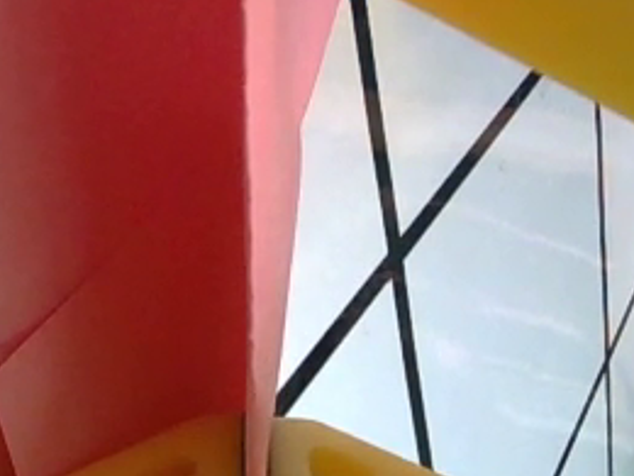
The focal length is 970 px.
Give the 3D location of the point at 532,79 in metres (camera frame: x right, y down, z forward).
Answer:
(0.040, -0.030, 0.181)

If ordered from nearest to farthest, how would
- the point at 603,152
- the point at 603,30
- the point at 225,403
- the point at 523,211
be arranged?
the point at 603,30 < the point at 225,403 < the point at 523,211 < the point at 603,152

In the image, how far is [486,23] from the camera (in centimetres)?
5.4

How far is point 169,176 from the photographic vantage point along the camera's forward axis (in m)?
0.080

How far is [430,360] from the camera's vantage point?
157 mm

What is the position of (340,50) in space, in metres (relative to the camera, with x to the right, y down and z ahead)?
(0.003, -0.023, 0.117)

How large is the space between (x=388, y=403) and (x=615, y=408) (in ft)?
0.503

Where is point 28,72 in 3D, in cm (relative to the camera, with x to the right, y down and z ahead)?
(-2.2, -1.2, 7.1)

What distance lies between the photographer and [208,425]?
0.294ft

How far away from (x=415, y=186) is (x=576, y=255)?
9.3 cm

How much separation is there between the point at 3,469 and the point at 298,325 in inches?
1.79

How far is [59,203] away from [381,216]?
65 millimetres

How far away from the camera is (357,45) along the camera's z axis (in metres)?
0.121

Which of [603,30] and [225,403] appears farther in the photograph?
[225,403]

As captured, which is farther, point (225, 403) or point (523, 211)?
point (523, 211)

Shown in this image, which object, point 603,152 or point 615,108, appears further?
point 603,152

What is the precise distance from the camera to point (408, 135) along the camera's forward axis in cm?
13.8

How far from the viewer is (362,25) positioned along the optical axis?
0.121 metres

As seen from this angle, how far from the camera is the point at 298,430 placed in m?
0.089

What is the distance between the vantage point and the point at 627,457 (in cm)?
30.6

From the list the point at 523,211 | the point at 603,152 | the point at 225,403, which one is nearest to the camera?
the point at 225,403

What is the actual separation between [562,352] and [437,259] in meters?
0.082
